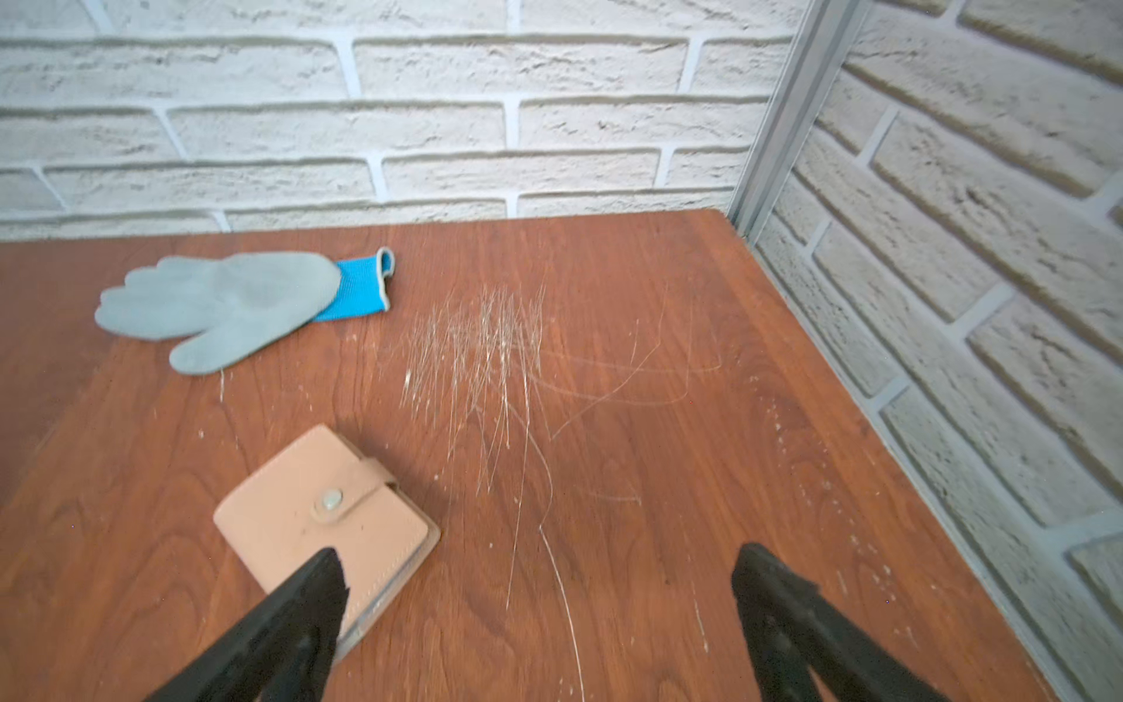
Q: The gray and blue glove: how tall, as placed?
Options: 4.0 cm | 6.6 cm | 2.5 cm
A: 2.5 cm
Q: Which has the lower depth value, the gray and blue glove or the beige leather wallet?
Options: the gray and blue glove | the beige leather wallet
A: the beige leather wallet
